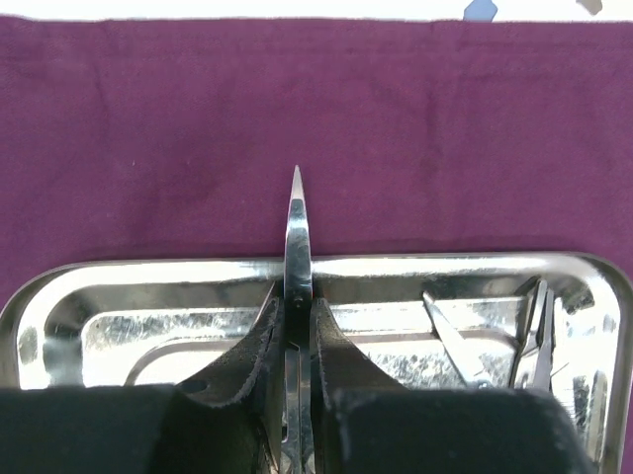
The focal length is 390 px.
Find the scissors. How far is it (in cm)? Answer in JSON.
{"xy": [530, 372], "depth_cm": 16.2}
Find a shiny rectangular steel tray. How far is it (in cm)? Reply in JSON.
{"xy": [89, 325], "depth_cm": 14.4}
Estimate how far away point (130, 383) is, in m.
0.15
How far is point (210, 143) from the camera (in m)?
0.14
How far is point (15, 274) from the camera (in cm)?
13.8
